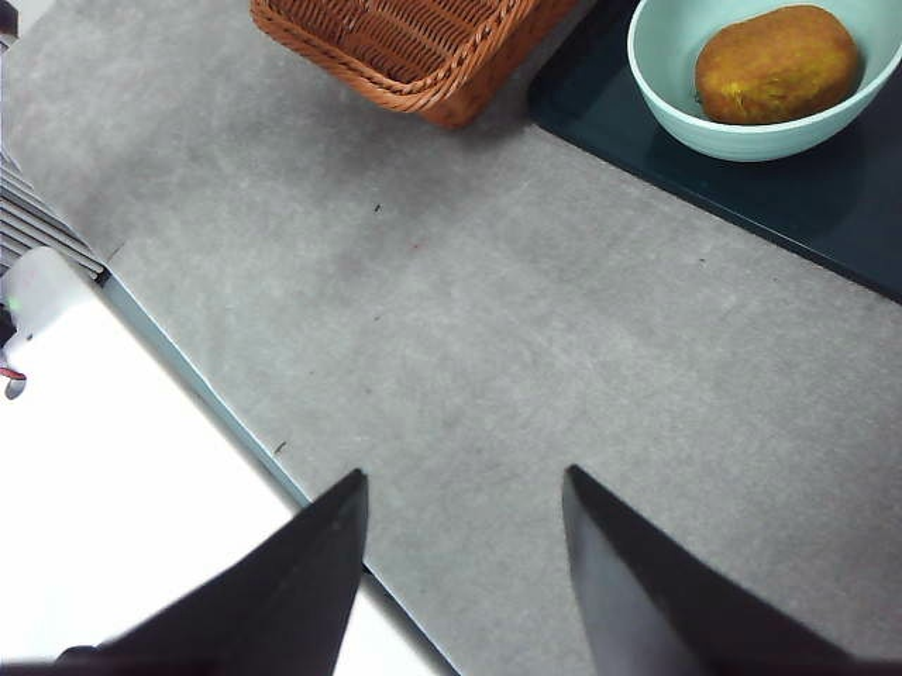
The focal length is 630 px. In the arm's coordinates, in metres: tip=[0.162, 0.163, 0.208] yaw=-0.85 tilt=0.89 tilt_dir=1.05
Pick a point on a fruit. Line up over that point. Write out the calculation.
Fruit: pixel (775, 64)
Spot straight below the gripper: (615, 578)
Gap right in the picture ≈ 0.100 m
Gap up in the picture ≈ 0.209 m
Picture right, in the arm's axes = (cos(yaw), sin(yaw)) = (cos(-0.85), sin(-0.85)) = (0.660, -0.751)
Picture up, in the arm's axes = (-sin(yaw), cos(yaw)) = (0.751, 0.660)
Move = gap right × picture right + gap up × picture up = 0.100 × (0.660, -0.751) + 0.209 × (0.751, 0.660) = (0.223, 0.063) m
Target = tip + move = (0.162, 0.163) + (0.223, 0.063) = (0.385, 0.226) m
Length of the move = √(0.223² + 0.063²) = 0.232 m
Already lined up (within 0.02 m)? 0.232 ≥ 0.02, so no
